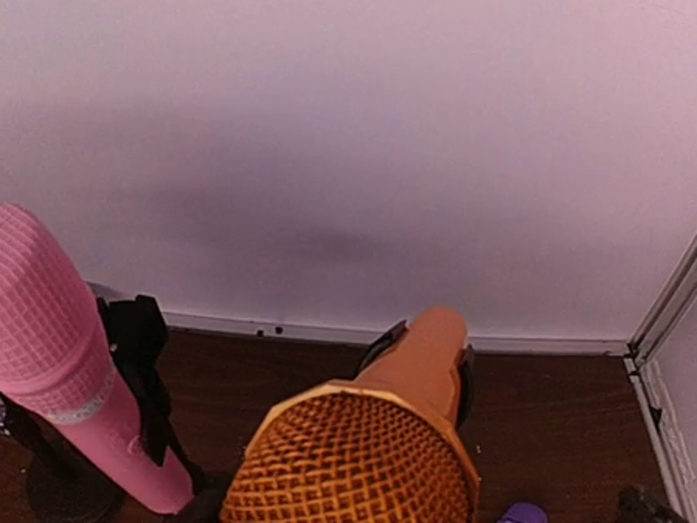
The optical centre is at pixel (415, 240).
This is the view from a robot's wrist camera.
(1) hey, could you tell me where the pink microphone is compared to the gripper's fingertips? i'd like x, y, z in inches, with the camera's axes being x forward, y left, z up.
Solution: (0.5, 4.0, 1.5)
